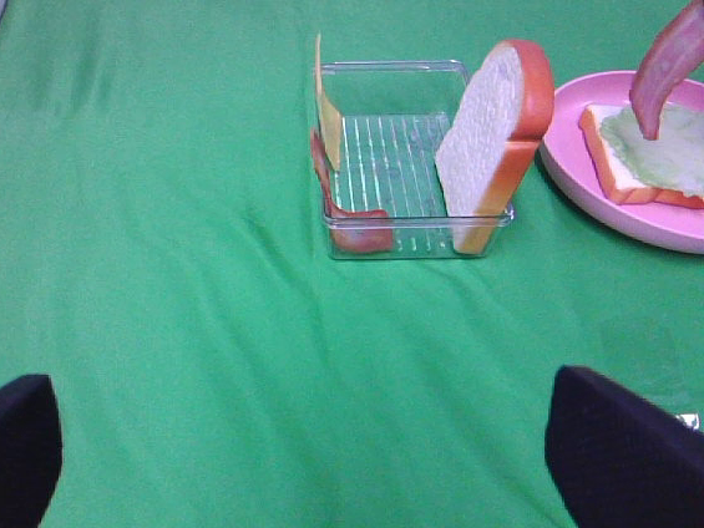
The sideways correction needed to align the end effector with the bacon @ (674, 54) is 26.8cm to the right.
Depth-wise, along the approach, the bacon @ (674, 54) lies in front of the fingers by 35.4cm.
